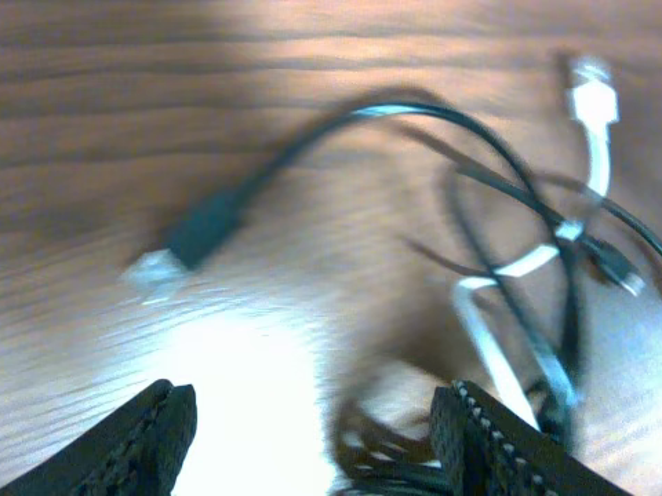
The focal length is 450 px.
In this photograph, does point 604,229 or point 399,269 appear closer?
point 399,269

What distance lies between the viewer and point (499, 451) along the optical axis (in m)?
0.073

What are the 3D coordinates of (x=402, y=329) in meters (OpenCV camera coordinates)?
(0.028, 0.032, 0.177)

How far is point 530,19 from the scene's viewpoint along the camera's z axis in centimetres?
19.3

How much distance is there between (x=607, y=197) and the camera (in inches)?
8.41

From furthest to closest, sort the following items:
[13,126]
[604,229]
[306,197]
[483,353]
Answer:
[604,229]
[483,353]
[306,197]
[13,126]

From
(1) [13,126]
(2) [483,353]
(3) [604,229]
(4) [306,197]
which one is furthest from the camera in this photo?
(3) [604,229]

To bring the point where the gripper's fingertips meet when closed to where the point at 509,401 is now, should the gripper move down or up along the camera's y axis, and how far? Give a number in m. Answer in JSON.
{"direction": "down", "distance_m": 0.034}

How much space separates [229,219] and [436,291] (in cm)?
8.7

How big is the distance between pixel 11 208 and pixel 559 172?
0.210 metres

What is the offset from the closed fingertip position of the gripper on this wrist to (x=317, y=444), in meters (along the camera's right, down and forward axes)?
(-0.001, 0.039, 0.071)

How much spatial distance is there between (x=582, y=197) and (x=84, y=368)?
0.213m

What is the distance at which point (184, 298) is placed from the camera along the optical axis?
0.146 m

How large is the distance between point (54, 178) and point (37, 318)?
0.043m

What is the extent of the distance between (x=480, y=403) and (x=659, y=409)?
214mm

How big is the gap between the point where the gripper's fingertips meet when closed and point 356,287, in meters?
0.077

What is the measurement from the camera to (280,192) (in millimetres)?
156

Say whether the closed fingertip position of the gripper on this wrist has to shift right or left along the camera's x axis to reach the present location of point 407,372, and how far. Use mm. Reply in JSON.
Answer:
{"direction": "right", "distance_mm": 34}

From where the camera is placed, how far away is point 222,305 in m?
0.151

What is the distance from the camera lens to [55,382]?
13.3cm

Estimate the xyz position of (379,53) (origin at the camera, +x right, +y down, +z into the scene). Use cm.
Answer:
(1.8, -7.3, 16.8)

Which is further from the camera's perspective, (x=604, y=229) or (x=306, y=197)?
(x=604, y=229)

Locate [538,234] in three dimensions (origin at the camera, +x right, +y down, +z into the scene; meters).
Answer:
(0.091, -0.006, 0.199)

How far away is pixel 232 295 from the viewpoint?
15.2 cm

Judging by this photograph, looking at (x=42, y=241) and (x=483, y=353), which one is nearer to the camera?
(x=42, y=241)

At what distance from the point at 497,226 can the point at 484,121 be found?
0.044 m

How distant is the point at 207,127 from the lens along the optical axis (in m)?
0.147
